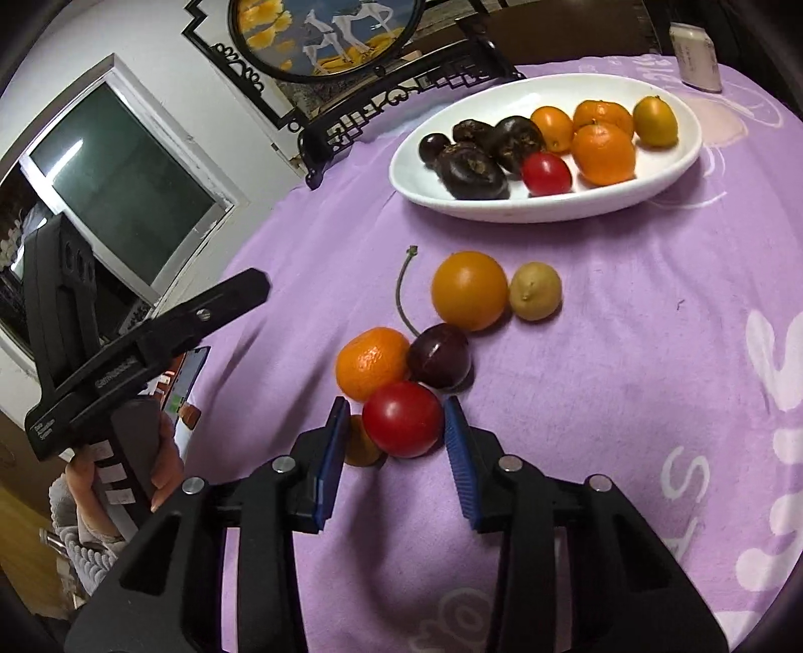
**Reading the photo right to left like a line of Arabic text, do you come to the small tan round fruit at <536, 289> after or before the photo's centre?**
Before.

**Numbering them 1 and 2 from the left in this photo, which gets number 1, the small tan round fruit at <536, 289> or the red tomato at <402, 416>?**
The red tomato.

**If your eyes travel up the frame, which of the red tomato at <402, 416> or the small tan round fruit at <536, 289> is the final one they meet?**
The small tan round fruit.

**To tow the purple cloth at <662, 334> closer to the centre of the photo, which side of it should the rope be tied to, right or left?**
Left.

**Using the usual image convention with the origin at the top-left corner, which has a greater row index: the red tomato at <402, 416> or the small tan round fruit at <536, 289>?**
The red tomato.

